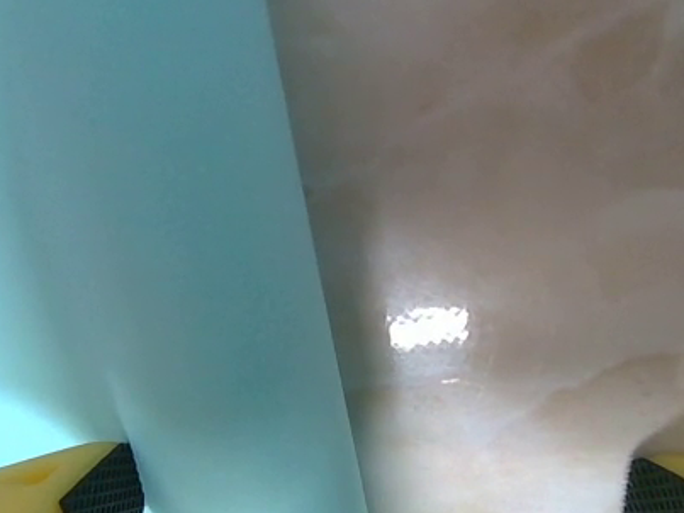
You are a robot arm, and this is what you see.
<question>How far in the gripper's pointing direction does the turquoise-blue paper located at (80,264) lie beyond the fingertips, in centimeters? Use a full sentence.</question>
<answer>The gripper's remaining advance to be level with the turquoise-blue paper located at (80,264) is 0.6 cm.</answer>
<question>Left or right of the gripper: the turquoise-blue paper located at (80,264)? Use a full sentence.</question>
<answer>The turquoise-blue paper located at (80,264) is positioned to the gripper's left.</answer>
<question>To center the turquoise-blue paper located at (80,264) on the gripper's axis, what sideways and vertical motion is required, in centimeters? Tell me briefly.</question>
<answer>Shift 4.0 cm to the left and 3.1 cm up.</answer>
